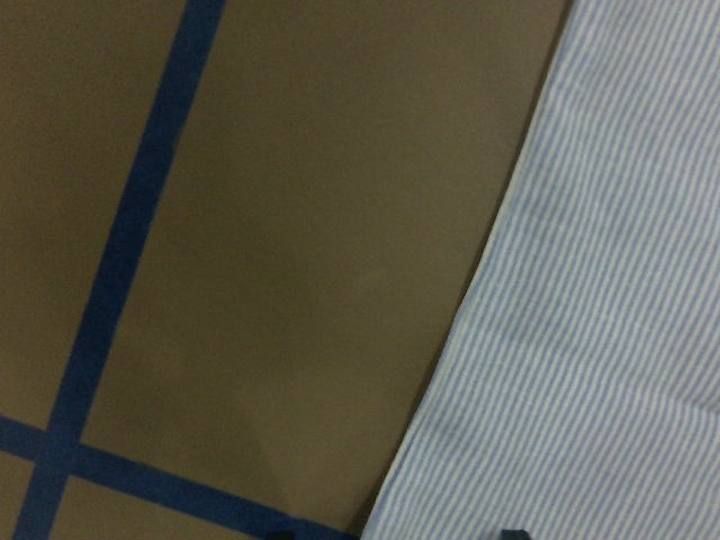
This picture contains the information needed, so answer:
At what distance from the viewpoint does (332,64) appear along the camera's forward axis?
13.9 cm

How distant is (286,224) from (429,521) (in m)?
0.089

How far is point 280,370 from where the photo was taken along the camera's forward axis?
0.144 meters

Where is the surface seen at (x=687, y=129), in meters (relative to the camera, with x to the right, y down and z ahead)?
(0.087, -0.038, 0.139)

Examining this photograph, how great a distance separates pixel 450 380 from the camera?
0.142 m

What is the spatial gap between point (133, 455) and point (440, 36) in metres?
0.141

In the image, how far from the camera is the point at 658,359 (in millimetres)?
142

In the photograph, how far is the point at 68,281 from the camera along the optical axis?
0.141 m

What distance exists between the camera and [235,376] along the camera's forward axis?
5.66 inches

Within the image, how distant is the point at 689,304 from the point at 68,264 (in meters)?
0.167

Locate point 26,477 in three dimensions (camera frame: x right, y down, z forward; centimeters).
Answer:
(-9.2, 5.6, 14.3)

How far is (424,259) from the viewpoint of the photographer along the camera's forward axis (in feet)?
0.466

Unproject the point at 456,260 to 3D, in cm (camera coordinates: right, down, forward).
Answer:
(2.6, -0.3, 14.2)

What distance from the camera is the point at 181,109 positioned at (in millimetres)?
139

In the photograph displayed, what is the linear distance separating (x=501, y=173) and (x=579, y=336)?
0.049 m

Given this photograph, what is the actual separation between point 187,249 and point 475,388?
0.087 metres

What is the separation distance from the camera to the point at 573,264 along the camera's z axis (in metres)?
0.140

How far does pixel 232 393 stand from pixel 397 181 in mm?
73
